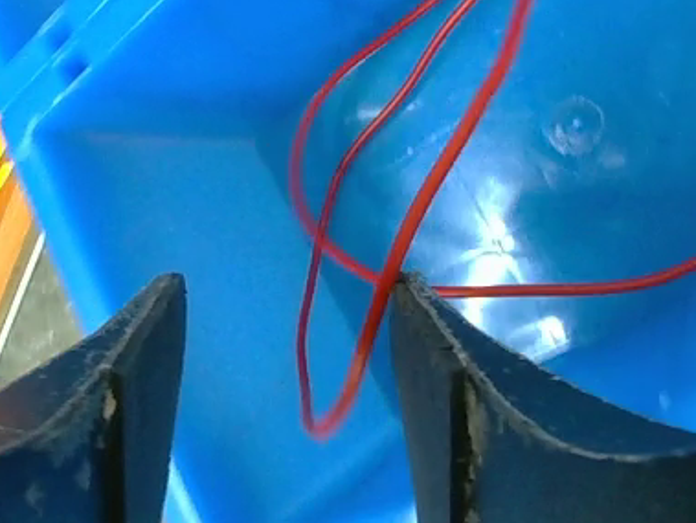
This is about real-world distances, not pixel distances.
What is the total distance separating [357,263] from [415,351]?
0.531ft

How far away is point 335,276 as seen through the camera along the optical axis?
11.02 inches

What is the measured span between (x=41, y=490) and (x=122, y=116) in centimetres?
17.0

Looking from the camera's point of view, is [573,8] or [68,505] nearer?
[68,505]

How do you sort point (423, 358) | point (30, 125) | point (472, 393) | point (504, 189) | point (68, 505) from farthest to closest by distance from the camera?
point (504, 189) → point (30, 125) → point (423, 358) → point (472, 393) → point (68, 505)

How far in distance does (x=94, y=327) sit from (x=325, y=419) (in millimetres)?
83

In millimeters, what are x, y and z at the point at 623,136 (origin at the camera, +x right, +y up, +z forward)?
(87, 40, 230)

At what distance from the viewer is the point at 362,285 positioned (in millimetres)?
277

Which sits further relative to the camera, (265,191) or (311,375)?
(265,191)

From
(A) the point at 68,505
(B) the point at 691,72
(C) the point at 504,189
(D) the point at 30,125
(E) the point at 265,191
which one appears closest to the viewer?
(A) the point at 68,505

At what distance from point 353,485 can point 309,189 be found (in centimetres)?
11.8

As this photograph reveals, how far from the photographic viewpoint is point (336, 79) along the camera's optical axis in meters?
0.269

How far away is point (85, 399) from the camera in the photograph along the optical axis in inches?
3.35

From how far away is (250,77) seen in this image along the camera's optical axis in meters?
0.236

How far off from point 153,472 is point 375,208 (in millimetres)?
175

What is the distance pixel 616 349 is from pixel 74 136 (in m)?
0.174

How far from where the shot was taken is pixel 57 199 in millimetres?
196

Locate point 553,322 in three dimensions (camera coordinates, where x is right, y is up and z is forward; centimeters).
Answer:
(6.8, -2.0, 24.8)

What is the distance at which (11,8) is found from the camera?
0.695 feet

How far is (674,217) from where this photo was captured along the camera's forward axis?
8.94 inches

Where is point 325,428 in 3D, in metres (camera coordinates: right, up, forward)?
(-0.007, -0.053, 0.234)

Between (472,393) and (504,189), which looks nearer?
(472,393)

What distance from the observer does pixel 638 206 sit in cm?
23.1
